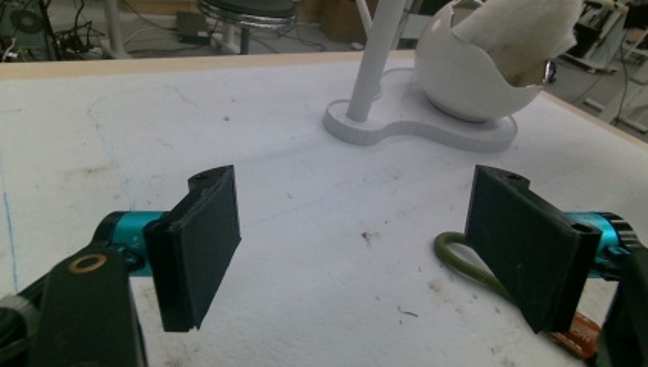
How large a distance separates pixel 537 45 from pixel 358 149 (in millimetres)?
205

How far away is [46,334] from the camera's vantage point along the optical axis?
0.158 ft

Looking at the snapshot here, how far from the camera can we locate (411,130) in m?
0.330

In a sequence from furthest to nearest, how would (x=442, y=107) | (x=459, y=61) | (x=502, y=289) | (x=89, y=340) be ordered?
(x=442, y=107), (x=459, y=61), (x=502, y=289), (x=89, y=340)

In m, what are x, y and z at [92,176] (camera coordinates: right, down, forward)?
(-0.137, -0.003, 0.196)

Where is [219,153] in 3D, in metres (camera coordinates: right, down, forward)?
(-0.075, -0.021, 0.241)

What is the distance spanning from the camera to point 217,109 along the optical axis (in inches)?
11.30

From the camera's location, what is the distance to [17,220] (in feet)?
0.535

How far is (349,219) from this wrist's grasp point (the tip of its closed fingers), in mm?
108

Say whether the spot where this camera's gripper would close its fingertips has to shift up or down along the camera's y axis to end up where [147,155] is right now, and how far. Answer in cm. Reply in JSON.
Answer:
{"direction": "up", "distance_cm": 2.5}

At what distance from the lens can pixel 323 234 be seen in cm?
20.4

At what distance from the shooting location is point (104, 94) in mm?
266

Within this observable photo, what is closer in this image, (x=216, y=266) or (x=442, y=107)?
(x=216, y=266)

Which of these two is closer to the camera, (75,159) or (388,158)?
(75,159)

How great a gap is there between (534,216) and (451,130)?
0.272 meters

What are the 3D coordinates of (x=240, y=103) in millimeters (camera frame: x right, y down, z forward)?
(-75, -73, 304)

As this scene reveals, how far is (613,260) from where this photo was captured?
0.073 metres

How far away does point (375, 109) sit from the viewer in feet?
1.086

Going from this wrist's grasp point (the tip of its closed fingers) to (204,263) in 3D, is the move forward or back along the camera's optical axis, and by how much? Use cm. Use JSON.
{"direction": "back", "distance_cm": 3.3}

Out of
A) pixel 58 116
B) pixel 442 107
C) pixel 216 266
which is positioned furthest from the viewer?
pixel 442 107

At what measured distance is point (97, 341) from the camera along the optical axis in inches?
1.85

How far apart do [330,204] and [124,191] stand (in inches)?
4.99

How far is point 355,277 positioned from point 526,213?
0.386ft

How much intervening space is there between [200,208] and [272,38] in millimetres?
2383

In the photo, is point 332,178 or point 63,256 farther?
point 332,178

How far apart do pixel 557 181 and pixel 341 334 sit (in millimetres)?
299

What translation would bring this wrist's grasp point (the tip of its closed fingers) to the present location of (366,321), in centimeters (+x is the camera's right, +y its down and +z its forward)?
(1.1, 6.3, 5.3)
